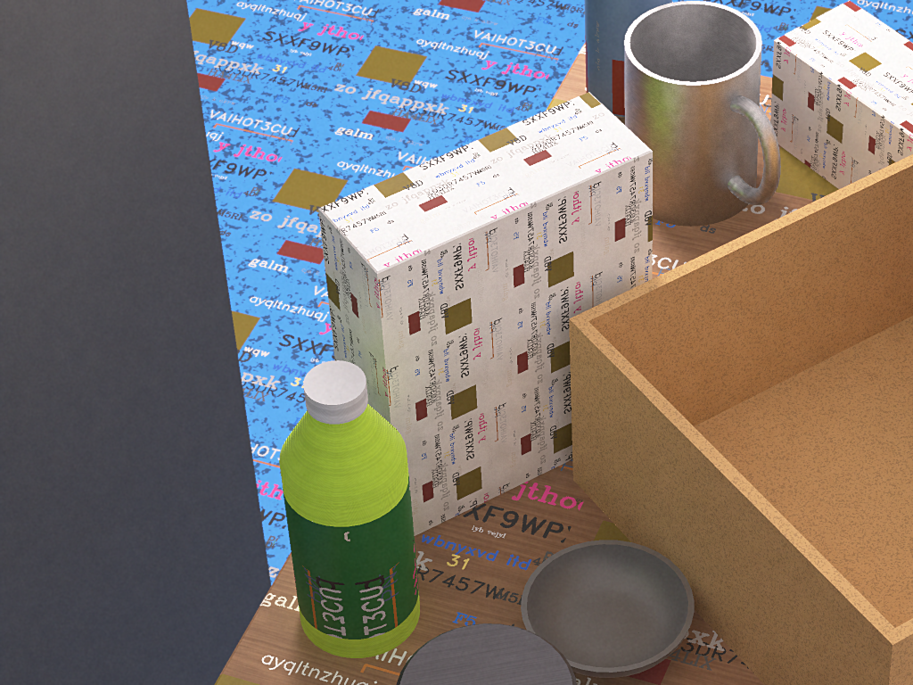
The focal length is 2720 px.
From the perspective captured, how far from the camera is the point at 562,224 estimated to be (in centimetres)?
135.8

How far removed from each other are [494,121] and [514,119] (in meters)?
0.02

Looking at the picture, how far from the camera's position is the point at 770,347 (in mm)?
1485

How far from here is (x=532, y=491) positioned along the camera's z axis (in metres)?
1.46

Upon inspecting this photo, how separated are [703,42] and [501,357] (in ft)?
1.02

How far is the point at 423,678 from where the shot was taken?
3.964 feet

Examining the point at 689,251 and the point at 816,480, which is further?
the point at 689,251

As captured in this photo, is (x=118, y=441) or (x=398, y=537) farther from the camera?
(x=118, y=441)

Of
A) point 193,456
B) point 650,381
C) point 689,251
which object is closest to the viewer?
point 650,381

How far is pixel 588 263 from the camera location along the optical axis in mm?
1387

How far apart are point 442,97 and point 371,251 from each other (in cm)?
170.3

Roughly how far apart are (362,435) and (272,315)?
1.47 metres

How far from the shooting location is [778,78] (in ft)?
5.33

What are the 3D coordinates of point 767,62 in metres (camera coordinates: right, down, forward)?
(0.346, -0.311, 3.022)

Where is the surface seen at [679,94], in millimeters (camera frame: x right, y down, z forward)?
(127, -141, 1543)

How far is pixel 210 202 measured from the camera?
1993mm

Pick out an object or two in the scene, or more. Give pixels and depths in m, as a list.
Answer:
- mug (700, 115): 1.552 m
- bowl (609, 606): 1.398 m

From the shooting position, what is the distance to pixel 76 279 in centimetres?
181.0
